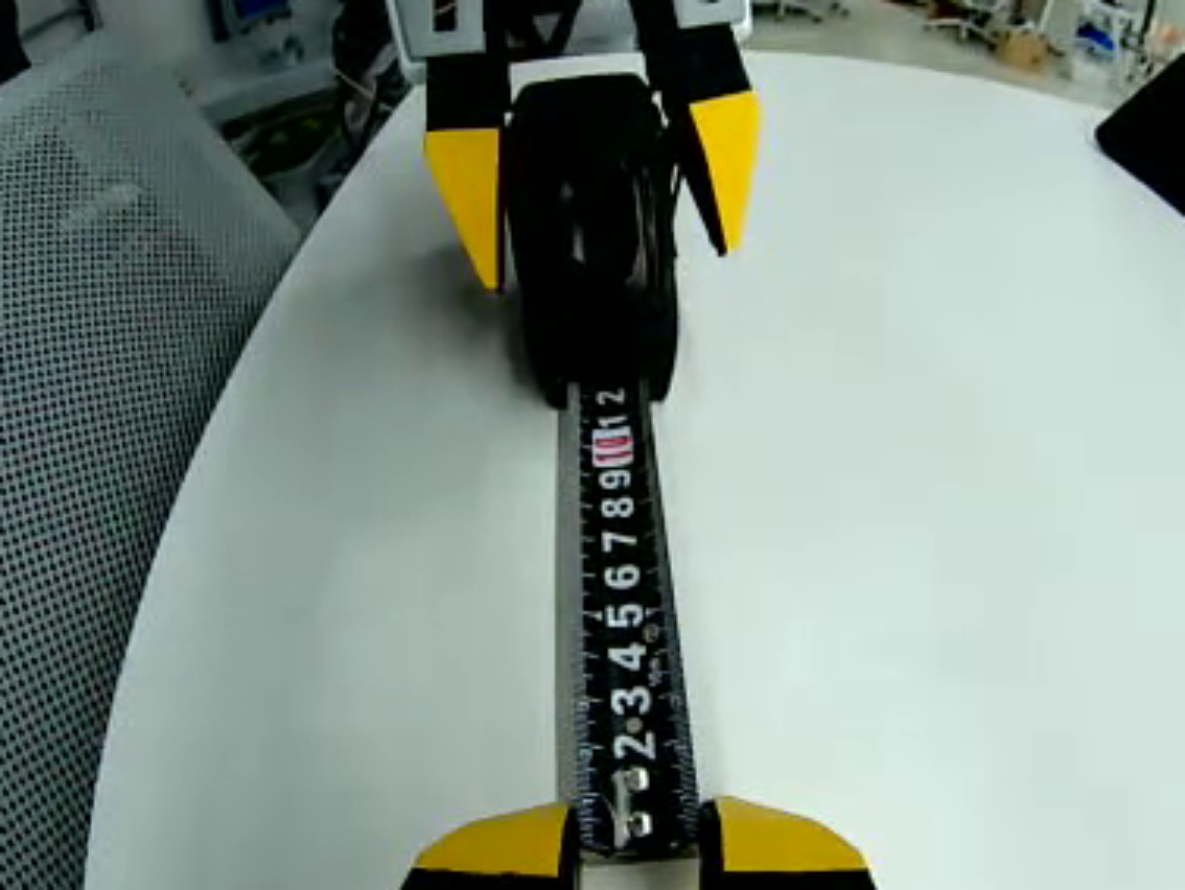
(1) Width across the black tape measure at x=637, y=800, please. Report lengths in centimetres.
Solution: 2.2
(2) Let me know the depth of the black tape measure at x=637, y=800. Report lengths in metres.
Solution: 0.117
